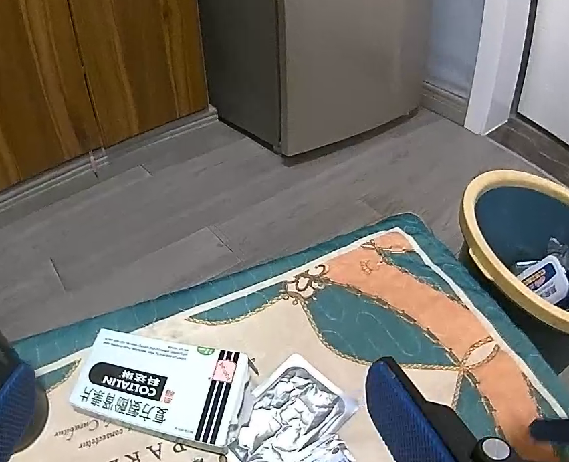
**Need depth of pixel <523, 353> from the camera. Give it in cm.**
31.7 centimeters.

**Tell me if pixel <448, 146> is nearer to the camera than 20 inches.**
No.

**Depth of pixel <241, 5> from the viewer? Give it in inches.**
30.9 inches.

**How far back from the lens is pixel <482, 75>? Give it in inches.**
41.8 inches.

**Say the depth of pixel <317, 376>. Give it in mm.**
308 millimeters.

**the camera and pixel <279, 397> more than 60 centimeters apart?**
No.

